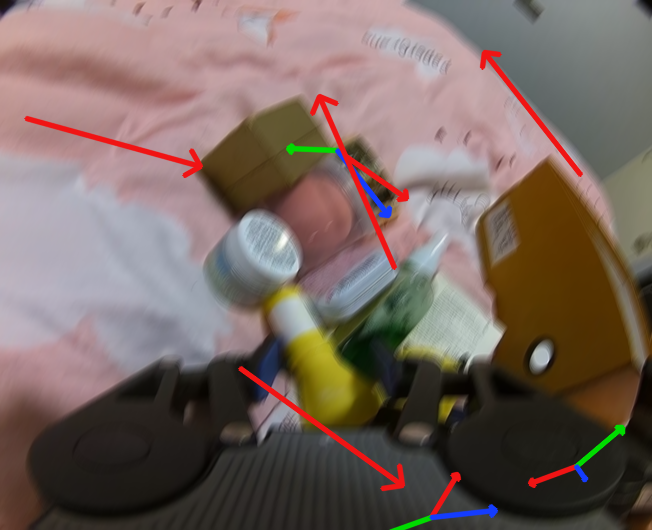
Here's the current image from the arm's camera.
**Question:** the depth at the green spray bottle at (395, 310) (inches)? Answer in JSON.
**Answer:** {"estimate_in": 6.6}

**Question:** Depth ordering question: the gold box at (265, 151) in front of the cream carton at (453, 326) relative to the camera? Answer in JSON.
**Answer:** {"estimate": true}

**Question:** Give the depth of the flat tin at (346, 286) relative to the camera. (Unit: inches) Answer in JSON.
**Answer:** {"estimate_in": 6.5}

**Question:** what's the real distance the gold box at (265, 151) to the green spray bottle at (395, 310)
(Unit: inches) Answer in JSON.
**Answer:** {"estimate_in": 4.4}

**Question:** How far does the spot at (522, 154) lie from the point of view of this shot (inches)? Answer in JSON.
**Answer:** {"estimate_in": 20.6}

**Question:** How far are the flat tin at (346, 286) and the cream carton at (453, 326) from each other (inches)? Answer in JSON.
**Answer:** {"estimate_in": 3.2}

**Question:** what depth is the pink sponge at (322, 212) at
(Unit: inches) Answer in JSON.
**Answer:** {"estimate_in": 7.0}

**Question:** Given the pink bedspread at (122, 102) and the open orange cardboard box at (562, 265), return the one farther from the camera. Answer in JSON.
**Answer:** {"estimate": "open orange cardboard box"}

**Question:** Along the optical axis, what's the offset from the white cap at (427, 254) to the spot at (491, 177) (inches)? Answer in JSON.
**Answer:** {"estimate_in": 4.6}

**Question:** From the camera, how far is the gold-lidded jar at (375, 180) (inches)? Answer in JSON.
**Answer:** {"estimate_in": 7.5}

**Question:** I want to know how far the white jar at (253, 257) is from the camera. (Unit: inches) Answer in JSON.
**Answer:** {"estimate_in": 5.2}

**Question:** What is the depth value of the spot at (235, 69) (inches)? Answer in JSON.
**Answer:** {"estimate_in": 8.7}

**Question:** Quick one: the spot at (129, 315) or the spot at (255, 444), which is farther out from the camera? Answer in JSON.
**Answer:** {"estimate": "spot at (129, 315)"}

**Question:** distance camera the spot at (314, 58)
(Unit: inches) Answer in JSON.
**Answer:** {"estimate_in": 10.5}

